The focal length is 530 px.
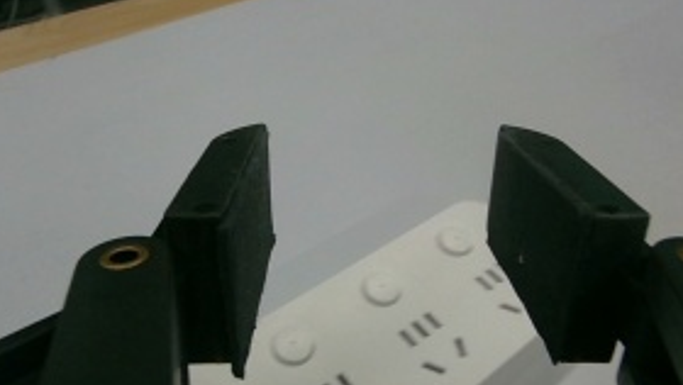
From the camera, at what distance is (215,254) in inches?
3.12

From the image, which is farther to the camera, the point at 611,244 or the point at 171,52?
the point at 171,52

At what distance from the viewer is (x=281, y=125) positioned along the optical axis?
34.0 centimetres

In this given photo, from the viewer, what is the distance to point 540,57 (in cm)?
42.0

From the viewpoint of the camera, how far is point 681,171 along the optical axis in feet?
1.06

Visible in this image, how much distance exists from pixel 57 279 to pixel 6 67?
0.23m

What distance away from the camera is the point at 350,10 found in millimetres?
467

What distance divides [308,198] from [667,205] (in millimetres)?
206

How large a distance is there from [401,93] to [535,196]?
28.9 cm

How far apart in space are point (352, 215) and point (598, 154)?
168 mm

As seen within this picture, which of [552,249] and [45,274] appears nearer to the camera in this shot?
[552,249]

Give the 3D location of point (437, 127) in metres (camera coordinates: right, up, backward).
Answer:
(0.063, 0.042, -0.346)

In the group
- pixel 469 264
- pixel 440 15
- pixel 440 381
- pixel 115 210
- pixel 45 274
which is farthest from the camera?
pixel 440 15

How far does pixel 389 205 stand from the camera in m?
0.29

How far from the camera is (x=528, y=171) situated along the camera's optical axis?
9.6 cm

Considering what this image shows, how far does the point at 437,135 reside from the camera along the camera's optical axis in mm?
340

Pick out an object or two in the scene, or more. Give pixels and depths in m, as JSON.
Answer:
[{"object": "strip", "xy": [403, 349], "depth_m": 0.194}]

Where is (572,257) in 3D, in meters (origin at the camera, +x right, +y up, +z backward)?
(0.036, -0.010, -0.081)
